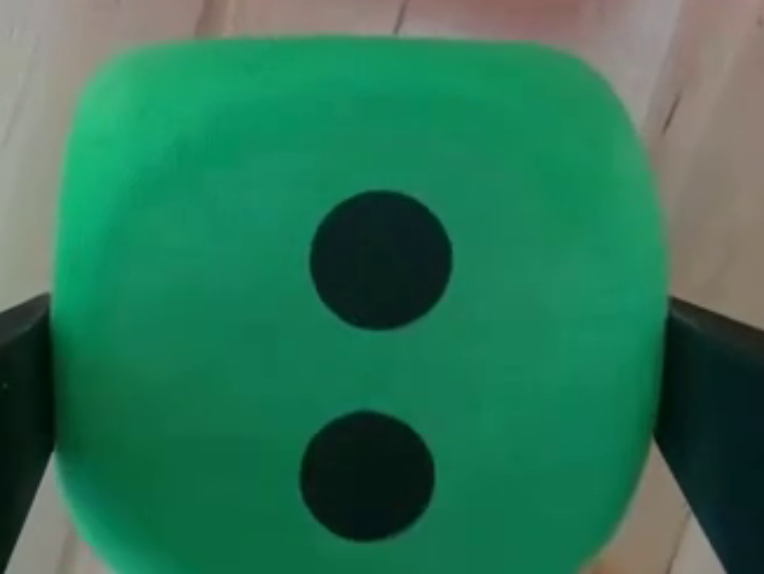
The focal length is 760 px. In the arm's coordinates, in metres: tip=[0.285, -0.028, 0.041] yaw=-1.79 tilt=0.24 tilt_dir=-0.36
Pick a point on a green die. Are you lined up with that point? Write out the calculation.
Green die: at (359, 324)
Spot straight below the gripper: (355, 318)
Error right in the image: about -0.002 m
Error up in the image: about 0.005 m
Image right, in the arm's axes = (cos(yaw), sin(yaw)) = (cos(-1.79), sin(-1.79)) = (-0.217, -0.976)
Image up, in the arm's axes = (-sin(yaw), cos(yaw)) = (0.976, -0.217)
Move = error right * image right + error up * image up = -0.002 * (-0.217, -0.976) + 0.005 * (0.976, -0.217) = (0.005, 0.001) m
Target = tip + move = (0.285, -0.028) + (0.005, 0.001) = (0.290, -0.027) m
Length of the move = sqrt(0.005^2 + 0.001^2) = 0.005 m
Lined up (within 0.02 m)? 0.005 < 0.02, so yes
